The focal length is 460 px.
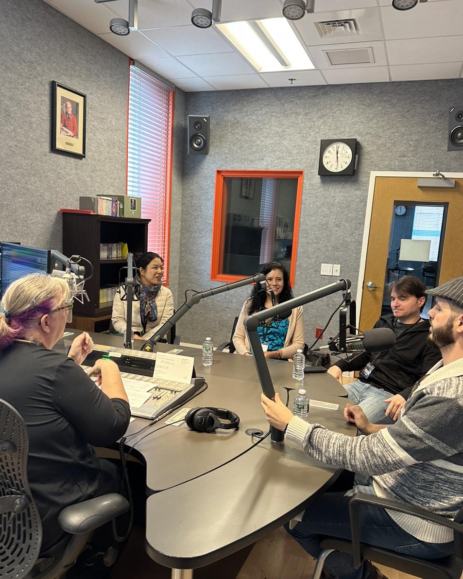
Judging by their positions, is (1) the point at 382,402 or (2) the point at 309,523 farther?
(1) the point at 382,402

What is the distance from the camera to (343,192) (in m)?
4.88

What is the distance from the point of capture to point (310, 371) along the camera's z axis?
7.69 feet

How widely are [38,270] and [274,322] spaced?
1.55m

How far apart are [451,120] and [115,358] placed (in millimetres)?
3814

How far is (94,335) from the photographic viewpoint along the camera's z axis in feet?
9.16

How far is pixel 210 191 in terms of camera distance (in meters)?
5.42

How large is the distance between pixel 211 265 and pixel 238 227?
55 cm

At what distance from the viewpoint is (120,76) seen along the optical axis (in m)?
4.28

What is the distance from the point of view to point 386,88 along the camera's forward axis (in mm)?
4619

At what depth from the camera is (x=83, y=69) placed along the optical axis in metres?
3.81

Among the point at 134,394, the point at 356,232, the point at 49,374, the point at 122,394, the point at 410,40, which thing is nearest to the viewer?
the point at 49,374

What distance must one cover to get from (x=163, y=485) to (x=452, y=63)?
4.23m

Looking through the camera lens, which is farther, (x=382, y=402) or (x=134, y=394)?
(x=382, y=402)

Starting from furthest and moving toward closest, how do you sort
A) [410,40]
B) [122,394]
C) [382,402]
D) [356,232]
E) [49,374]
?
[356,232] > [410,40] > [382,402] > [122,394] > [49,374]

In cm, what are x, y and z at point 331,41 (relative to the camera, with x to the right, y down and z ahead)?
(78, -194, 366)

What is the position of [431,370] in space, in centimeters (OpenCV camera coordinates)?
(69, 28, 159)

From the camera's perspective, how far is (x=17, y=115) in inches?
126

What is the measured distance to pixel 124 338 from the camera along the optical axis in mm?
2744

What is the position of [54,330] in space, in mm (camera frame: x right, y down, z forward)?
(-557, 129, 1455)

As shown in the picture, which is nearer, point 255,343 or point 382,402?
point 255,343

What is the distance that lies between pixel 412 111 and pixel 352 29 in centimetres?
144

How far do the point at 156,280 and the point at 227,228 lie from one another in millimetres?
2234
